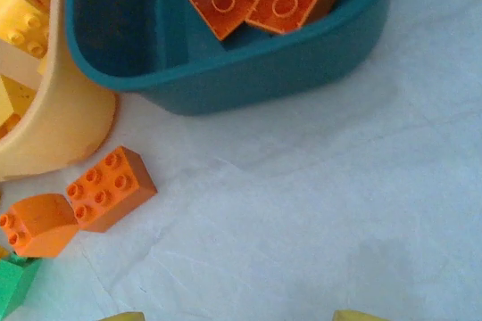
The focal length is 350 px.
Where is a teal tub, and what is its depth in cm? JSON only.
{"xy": [138, 39], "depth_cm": 22.4}
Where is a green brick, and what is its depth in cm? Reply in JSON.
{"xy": [13, 275], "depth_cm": 21.2}
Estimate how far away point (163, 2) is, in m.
0.24
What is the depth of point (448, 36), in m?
0.17
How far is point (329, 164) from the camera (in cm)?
18.2
